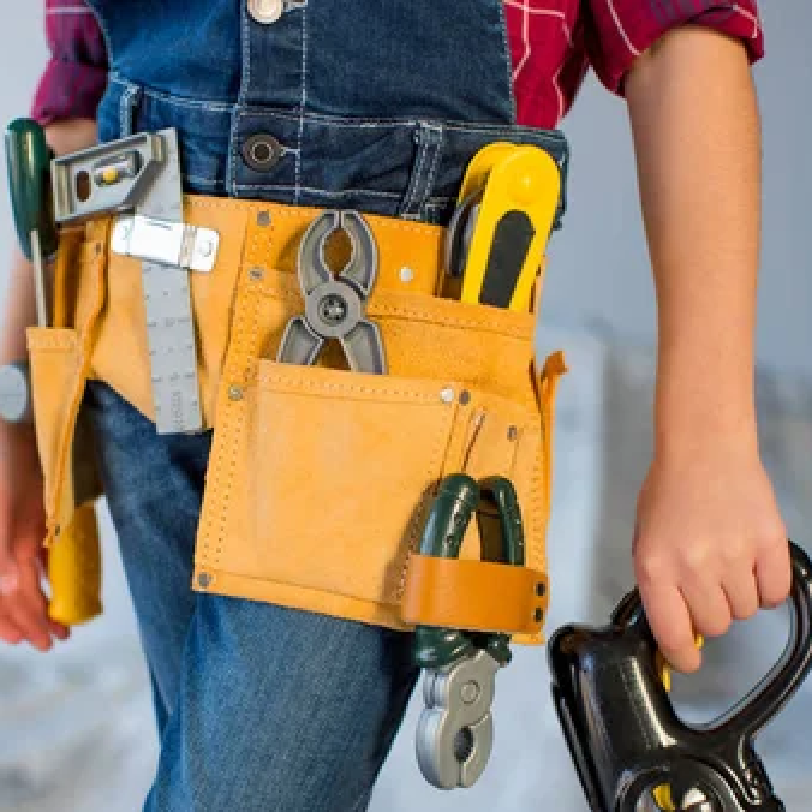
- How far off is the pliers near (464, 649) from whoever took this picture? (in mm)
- ~901 mm
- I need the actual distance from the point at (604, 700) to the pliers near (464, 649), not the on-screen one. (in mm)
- ~99 mm
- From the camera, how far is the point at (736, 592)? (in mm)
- ~903 mm
